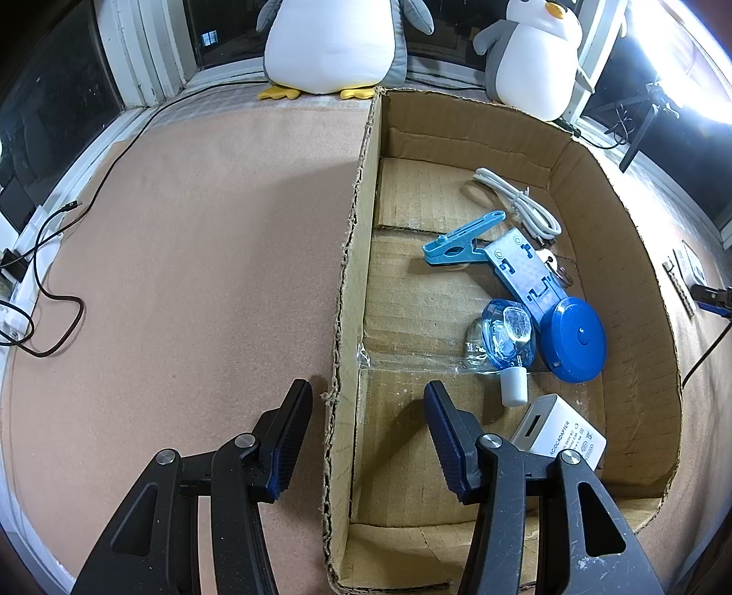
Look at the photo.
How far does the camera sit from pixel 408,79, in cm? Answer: 30.3 centimeters.
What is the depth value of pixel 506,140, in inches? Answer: 6.9 inches.
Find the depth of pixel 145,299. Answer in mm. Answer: 150 millimeters.
